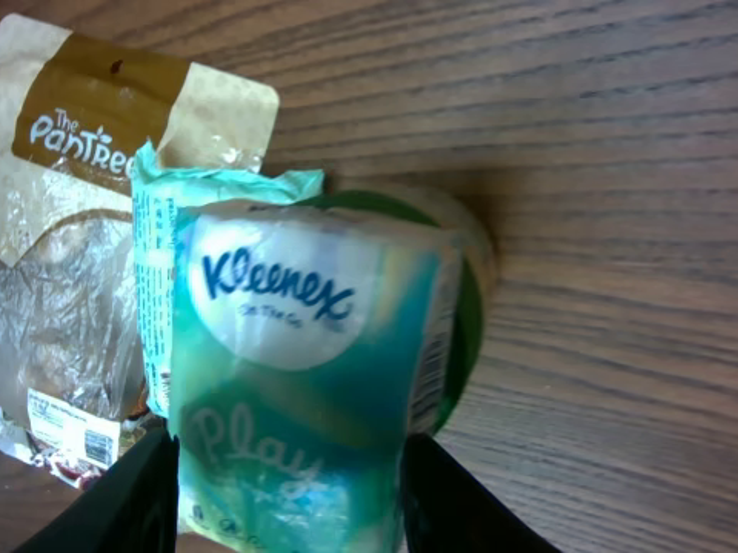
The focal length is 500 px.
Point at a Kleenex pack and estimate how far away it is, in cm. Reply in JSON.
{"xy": [314, 294], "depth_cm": 8.2}
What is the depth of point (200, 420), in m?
0.092
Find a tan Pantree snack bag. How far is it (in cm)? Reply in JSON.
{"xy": [79, 97], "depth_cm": 21.6}
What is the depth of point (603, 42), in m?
0.152
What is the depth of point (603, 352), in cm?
17.0
